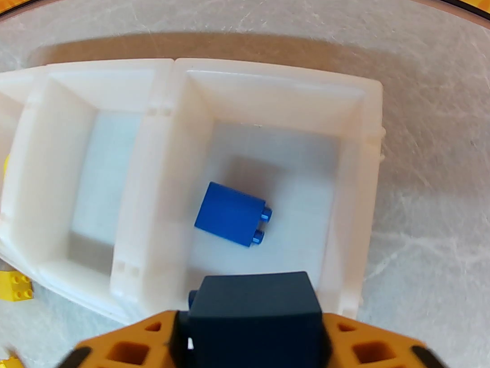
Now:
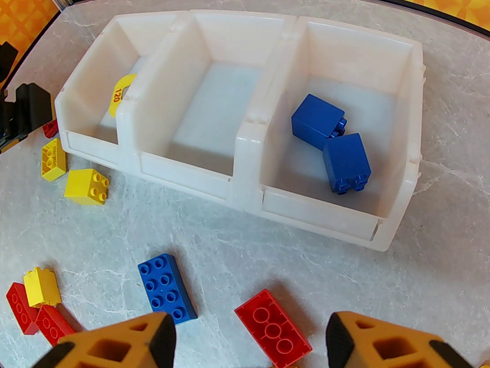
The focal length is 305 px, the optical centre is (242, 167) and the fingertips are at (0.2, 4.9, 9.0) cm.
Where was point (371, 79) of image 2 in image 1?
[304, 124]
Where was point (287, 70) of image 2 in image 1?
[157, 177]
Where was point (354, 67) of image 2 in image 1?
[276, 111]
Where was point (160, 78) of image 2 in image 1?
[26, 181]
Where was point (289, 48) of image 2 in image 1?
[159, 134]
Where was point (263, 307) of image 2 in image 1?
out of view
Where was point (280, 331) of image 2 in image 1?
out of view
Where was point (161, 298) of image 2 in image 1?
out of view
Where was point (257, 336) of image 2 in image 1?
out of view
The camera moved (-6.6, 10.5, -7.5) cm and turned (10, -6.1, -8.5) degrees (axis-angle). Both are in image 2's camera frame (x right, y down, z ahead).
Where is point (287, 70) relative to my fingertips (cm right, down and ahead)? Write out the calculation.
Same point in image 1: (157, 177)
Lens distortion: small
Corrected for the turn = (157, 177) rotated by (-10, 6.1, 8.5) degrees = (185, 220)
Parallax in y = 220 - 70 = 150 px
Pixels from centre = 220 - 167 = 53 px
Depth = (focal length * move down - pixels from centre * move ahead) / parallax = (305 * 10.5 - 53 * (-7.5)) / 150 = (3202.5 - (-397.5)) / 150 = 3600 / 150 = 24.0 cm
Right of the camera ≈ 3.6 cm
Down from the camera ≈ -8.0 cm
Offset = (right, down, depth) - fingertips = (3.6, -8.0, 24.0) - (0.2, 4.9, 9.0) = (3.4, -12.9, 15.0) cm
Between the fingers? no
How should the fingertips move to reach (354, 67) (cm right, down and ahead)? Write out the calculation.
Same point in image 1: (276, 111)
Lens distortion: too large to triangulate
Depth ≈ 27.6 cm
Right of the camera ≈ 11.1 cm
Down from the camera ≈ -10.1 cm
Offset = (right, down, depth) - fingertips = (11.1, -10.1, 27.6) - (0.2, 4.9, 9.0) = (10.9, -15.0, 18.6) cm
Between the fingers? no
